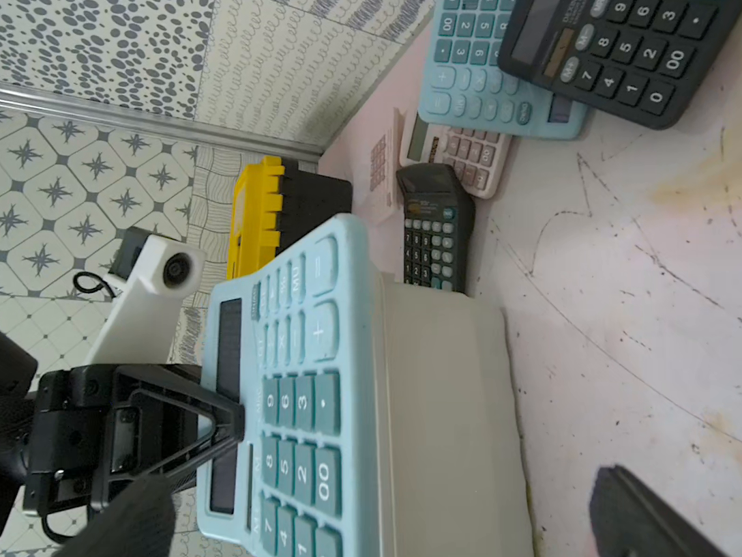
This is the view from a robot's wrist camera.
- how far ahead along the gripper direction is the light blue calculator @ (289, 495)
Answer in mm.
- 47 millimetres
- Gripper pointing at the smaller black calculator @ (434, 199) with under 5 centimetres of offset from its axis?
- No
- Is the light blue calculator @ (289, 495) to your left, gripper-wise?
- Yes
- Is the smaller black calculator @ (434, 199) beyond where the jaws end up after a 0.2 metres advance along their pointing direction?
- Yes
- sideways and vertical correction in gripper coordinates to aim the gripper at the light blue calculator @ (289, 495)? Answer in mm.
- 33 millimetres to the left and 65 millimetres down
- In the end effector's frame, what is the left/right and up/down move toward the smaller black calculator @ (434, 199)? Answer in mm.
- 59 millimetres to the right and 102 millimetres down
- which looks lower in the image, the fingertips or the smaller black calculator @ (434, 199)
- The fingertips
